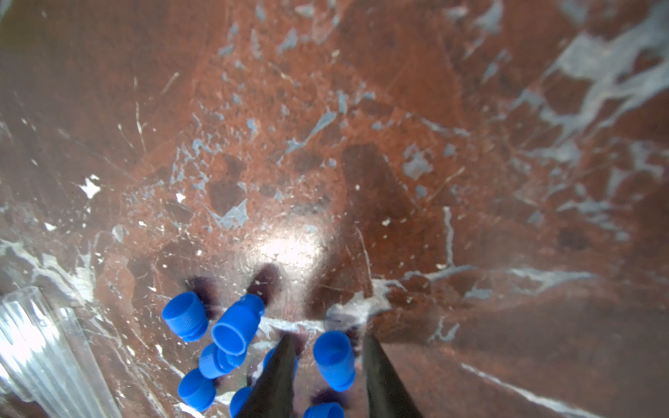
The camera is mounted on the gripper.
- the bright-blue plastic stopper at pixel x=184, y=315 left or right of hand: Left.
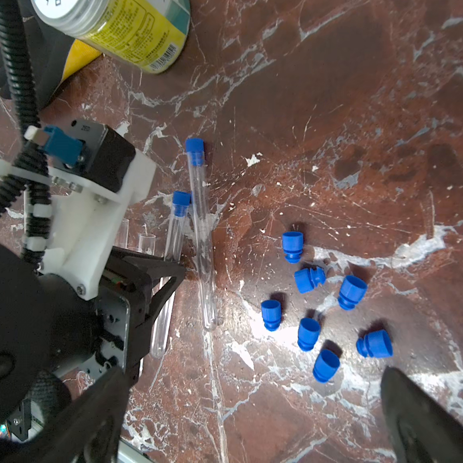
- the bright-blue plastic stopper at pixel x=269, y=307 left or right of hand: Right.
